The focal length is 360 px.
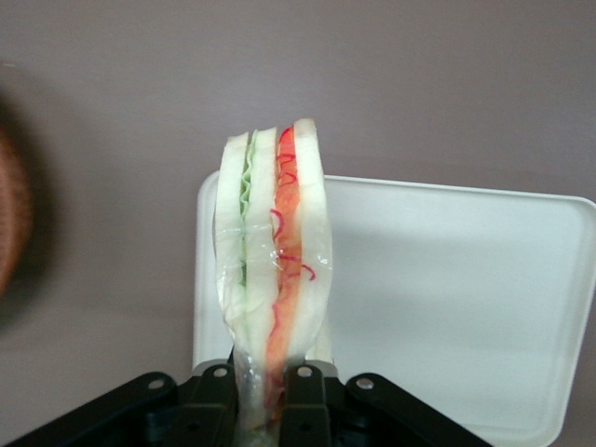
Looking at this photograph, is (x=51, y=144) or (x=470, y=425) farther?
(x=470, y=425)

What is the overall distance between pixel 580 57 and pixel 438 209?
178 mm

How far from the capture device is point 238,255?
14.2cm

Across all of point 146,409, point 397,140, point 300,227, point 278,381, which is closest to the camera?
point 146,409

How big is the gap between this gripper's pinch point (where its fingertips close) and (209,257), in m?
0.208

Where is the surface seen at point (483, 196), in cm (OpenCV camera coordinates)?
(17.2, -3.0, 33.8)

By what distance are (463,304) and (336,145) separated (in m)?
0.198

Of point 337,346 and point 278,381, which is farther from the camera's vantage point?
point 337,346

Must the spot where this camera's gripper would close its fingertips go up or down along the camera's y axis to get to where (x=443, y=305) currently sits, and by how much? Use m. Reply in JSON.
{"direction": "down", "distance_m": 0.024}

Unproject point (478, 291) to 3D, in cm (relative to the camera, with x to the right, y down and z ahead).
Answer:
(17.4, 6.2, 35.2)

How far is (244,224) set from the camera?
148mm

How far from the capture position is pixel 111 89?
334mm

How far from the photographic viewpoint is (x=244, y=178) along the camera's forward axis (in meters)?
0.163

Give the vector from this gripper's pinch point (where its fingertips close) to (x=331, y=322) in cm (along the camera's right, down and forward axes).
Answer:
(4.3, 4.2, 19.8)

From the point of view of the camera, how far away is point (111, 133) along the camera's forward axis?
0.341m

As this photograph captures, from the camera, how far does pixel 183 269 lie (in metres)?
0.361

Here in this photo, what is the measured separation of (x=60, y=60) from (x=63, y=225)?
0.509 feet

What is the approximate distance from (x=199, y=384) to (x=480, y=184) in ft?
1.031

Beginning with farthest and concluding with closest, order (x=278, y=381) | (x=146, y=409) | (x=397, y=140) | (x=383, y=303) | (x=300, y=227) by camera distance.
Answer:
(x=383, y=303) → (x=397, y=140) → (x=300, y=227) → (x=278, y=381) → (x=146, y=409)

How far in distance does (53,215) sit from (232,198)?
29.2 centimetres

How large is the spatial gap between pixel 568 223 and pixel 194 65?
0.379 m

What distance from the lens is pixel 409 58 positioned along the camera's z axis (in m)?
0.322

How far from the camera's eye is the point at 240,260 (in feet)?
0.462

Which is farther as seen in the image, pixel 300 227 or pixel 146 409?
pixel 300 227

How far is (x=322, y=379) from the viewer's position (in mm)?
114

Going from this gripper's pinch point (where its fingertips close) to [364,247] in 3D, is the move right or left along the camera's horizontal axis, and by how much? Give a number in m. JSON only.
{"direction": "right", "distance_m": 0.074}

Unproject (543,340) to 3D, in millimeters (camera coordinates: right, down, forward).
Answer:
(242, 112, 357)
